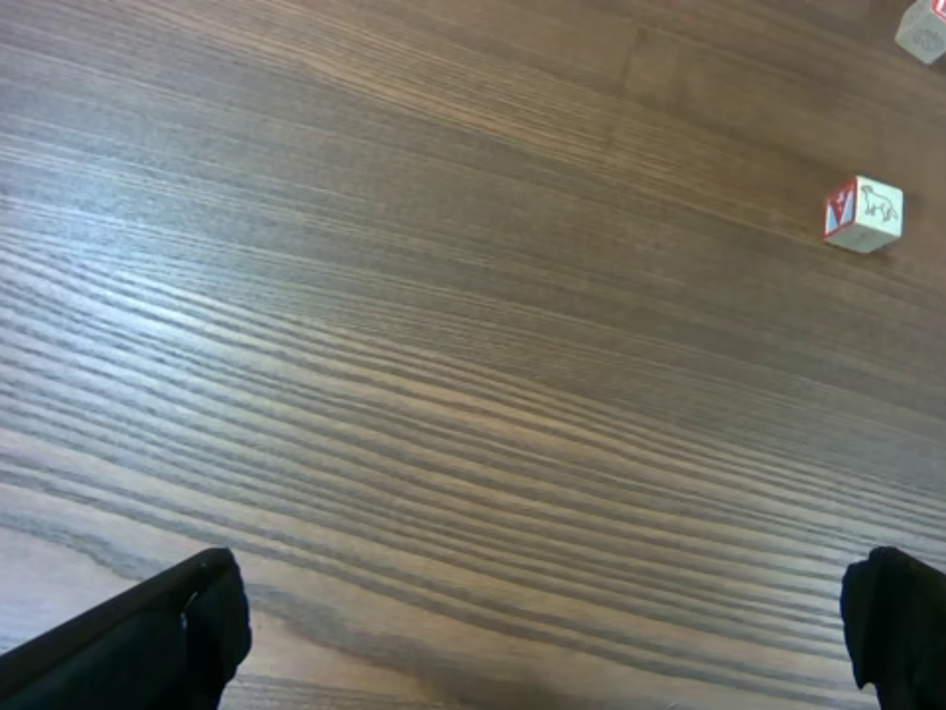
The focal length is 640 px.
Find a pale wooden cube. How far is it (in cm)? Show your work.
Pixel: (866, 206)
Edges: (862, 251), (867, 181)
Apparent span = sqrt((867 - 862)**2 + (251 - 181)**2) = 70 px
True span ~ 4.0 cm
Distance from the camera = focal length * true span / apparent span = 640 * 4.0 / 70 = 36.6 cm
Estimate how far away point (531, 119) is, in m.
0.343
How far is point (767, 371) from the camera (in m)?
0.348
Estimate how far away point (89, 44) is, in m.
0.295
